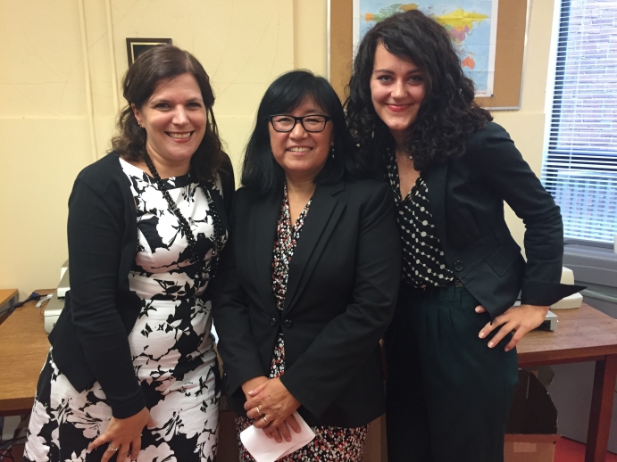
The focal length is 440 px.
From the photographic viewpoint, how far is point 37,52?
184 cm

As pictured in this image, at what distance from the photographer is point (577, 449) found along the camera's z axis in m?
2.23

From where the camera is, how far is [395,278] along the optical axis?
1165 mm

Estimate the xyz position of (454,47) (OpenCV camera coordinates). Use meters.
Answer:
(0.40, -0.51, 1.22)

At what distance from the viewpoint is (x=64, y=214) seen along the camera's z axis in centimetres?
200

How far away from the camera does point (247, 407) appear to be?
46.4 inches

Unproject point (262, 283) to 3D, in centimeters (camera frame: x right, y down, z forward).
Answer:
(-12, 14, 119)

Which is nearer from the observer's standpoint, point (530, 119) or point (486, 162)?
point (486, 162)

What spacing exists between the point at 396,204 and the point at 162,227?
25.0 inches

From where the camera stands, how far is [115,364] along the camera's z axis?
1.08 meters

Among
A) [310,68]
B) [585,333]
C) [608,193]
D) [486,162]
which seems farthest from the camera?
[608,193]

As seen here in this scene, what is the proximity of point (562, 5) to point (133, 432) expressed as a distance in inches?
112

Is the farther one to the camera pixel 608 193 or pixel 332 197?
pixel 608 193

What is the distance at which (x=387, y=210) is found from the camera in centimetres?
120

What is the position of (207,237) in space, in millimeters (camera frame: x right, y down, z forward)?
(-273, 18, 1201)

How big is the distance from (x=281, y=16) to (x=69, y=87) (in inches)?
38.0

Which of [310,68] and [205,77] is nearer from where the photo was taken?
[205,77]

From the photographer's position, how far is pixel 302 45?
204 centimetres

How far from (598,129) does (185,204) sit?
2.36 metres

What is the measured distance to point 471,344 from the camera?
47.0 inches

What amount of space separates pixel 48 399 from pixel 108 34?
1444 millimetres

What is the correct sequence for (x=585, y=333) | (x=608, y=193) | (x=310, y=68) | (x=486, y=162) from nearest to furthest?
(x=486, y=162) < (x=585, y=333) < (x=310, y=68) < (x=608, y=193)

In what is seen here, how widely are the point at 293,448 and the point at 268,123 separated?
0.89 metres
